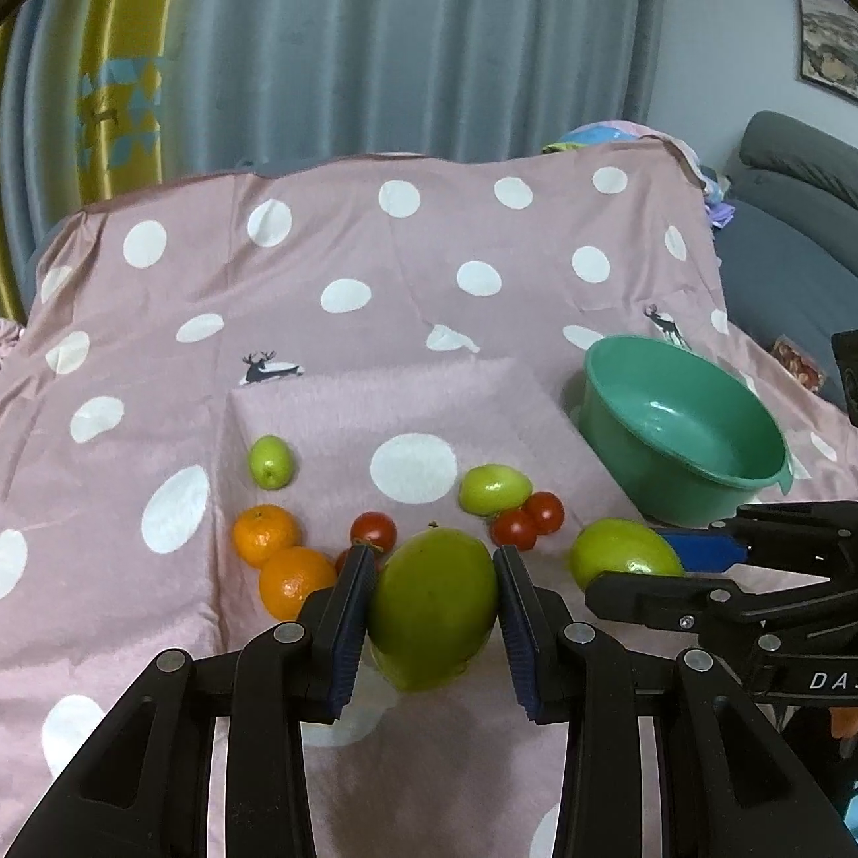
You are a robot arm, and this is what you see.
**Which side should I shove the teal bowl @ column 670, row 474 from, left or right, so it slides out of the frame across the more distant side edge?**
Right.

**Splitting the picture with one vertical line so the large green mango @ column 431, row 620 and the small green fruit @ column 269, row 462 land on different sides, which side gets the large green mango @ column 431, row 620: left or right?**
Right.

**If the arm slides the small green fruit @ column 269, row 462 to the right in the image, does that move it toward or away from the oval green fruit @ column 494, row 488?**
Toward.

